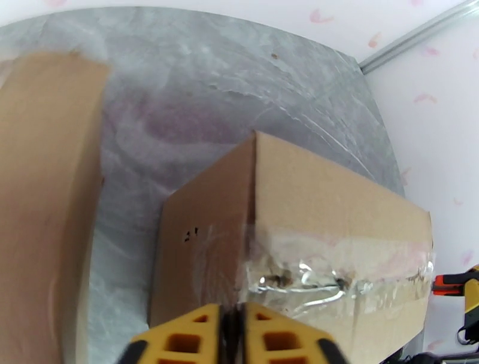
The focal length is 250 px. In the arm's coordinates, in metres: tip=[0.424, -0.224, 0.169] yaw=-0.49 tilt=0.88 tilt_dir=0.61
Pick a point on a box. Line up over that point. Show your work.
Box: at (276, 224)
Spot straight below the gripper: (195, 294)
Error right in the image ≈ 0.011 m
Error up in the image ≈ 0.034 m
Image right, in the arm's axes = (cos(yaw), sin(yaw)) = (cos(-0.49), sin(-0.49)) = (0.882, -0.471)
Image up, in the arm's axes = (-sin(yaw), cos(yaw)) = (0.471, 0.882)
Move = error right · image right + error up · image up = 0.011 · (0.882, -0.471) + 0.034 · (0.471, 0.882) = (0.026, 0.025) m
New position = tip + move = (0.424, -0.224) + (0.026, 0.025) = (0.450, -0.199) m
Length of the move = √(0.026² + 0.025²) = 0.036 m
Lined up before moving (within 0.02 m)? 0.036 ≥ 0.02, so no
